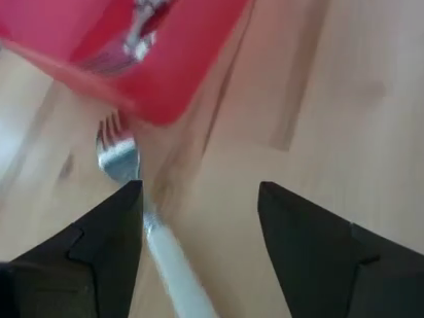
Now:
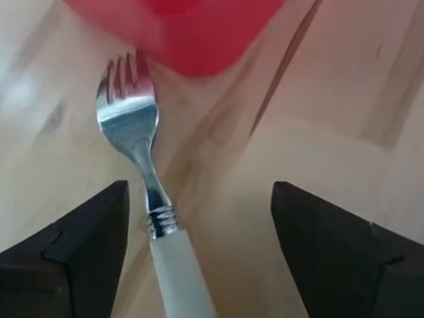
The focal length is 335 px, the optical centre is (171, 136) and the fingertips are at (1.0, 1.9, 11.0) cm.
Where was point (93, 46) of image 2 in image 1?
[86, 112]
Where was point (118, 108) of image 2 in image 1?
[112, 153]
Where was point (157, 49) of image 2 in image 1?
[132, 108]
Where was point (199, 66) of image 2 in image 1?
[161, 116]
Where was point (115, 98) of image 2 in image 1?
[109, 146]
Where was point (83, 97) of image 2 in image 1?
[85, 149]
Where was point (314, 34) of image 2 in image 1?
[235, 82]
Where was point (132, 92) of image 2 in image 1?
[119, 140]
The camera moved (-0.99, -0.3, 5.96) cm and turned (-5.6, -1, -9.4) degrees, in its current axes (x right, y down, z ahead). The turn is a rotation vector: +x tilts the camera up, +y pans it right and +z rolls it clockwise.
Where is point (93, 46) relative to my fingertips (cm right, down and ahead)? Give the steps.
Match in image 1: (86, 112)
Lens distortion: small
With the camera's turn undone = (86, 112) rotated by (5.6, 1, 9.4) degrees = (99, 66)
Parallax in y = 66 - 46 = 20 px
Pixels from centre = 66 - 136 = -70 px
Depth = (focal length * move down - pixels from centre * move ahead) / parallax = (335 * (-0.3) - (-70) * 5.96) / 20 = (-100.5 - (-417.2)) / 20 = 316.7 / 20 = 15.8 cm
Right of the camera = (x - centre x) * depth / focal length = (93 - 171) * 15.8 / 335 = -3.7 cm
Down from the camera = (y - centre y) * depth / focal length = (46 - 136) * 15.8 / 335 = -4.2 cm
Offset = (right, down, depth) - fingertips = (-3.7, -4.2, 15.8) - (1.0, 1.9, 11.0) = (-4.7, -6.1, 4.8) cm
Between the fingers? no
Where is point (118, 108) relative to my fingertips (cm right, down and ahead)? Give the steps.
Match in image 1: (112, 153)
Lens distortion: small
With the camera's turn undone = (112, 153) rotated by (5.6, 1, 9.4) degrees = (119, 111)
Parallax in y = 111 - 108 = 3 px, too small to triangulate
Depth: about 13.6 cm
Right of the camera = (x - centre x) * depth / focal length = (118 - 171) * 13.6 / 335 = -2.2 cm
Down from the camera = (y - centre y) * depth / focal length = (108 - 136) * 13.6 / 335 = -1.1 cm
Offset = (right, down, depth) - fingertips = (-2.2, -1.1, 13.6) - (1.0, 1.9, 11.0) = (-3.2, -3.0, 2.6) cm
Between the fingers? no
